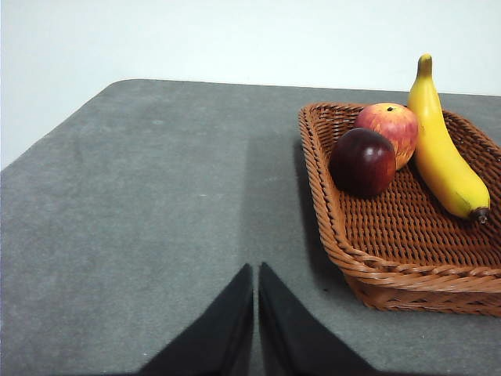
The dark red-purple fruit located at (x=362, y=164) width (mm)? 61 mm
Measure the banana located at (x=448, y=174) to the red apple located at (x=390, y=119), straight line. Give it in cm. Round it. 8 cm
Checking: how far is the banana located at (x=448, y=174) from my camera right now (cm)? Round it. 34 cm
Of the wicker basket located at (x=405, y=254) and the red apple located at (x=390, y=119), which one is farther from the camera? the red apple
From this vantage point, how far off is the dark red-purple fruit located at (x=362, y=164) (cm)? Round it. 33 cm
